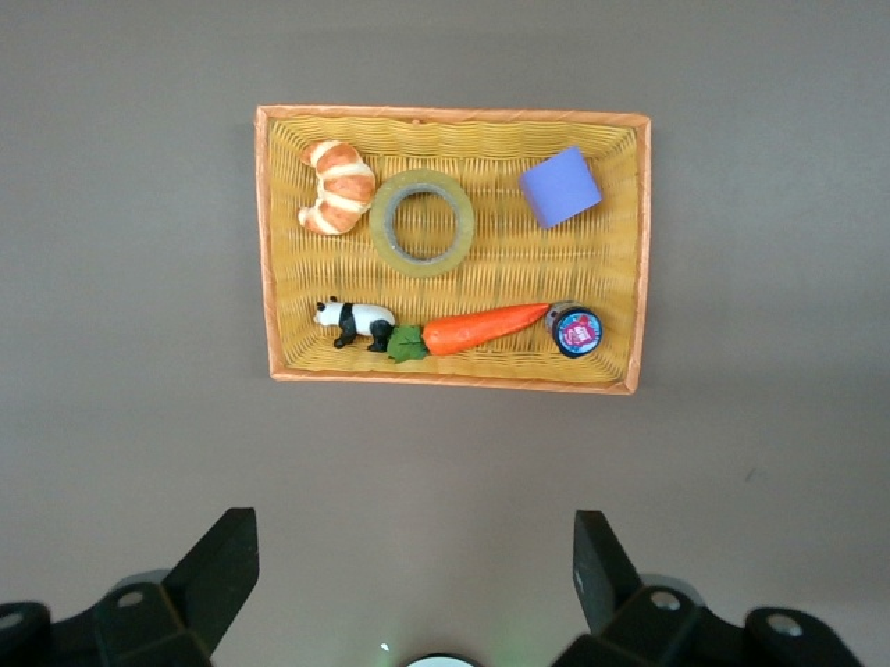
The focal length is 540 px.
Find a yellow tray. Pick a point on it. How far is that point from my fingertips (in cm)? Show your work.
Where the fingertips would meet: at (415, 543), depth ~ 16.4 cm
Yellow tray: at (588, 260), depth ~ 60.7 cm
Forward = object depth - fingertip depth = 60.7 - 16.4 = 44.3 cm
Right of the fingertips ~ 16.7 cm
Down from the fingertips ~ -15.1 cm
Total distance = sqrt(forward**2 + right**2 + down**2) = sqrt(44.3**2 + 16.7**2 + (-15.1)**2) = 49.7 cm
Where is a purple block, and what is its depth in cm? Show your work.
Location: (561, 188)
Edges: (530, 202), (590, 173)
Span in the image = sqrt((590 - 530)**2 + (202 - 173)**2) = 67 px
Actual span ~ 6.5 cm
Depth = focal length * actual span / span in the image = 540 * 6.5 / 67 = 52.4 cm
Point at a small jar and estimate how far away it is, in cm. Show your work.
Location: (573, 325)
Edges: (554, 338), (594, 316)
Span in the image = sqrt((594 - 554)**2 + (338 - 316)**2) = 46 px
Actual span ~ 4.6 cm
Depth = focal length * actual span / span in the image = 540 * 4.6 / 46 = 54.0 cm
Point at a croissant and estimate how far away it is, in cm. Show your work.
Location: (348, 184)
Edges: (335, 233), (340, 141)
Span in the image = sqrt((340 - 335)**2 + (233 - 141)**2) = 92 px
Actual span ~ 9.5 cm
Depth = focal length * actual span / span in the image = 540 * 9.5 / 92 = 55.8 cm
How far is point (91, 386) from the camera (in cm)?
65.8
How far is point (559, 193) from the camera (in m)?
0.54
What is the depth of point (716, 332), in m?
0.62
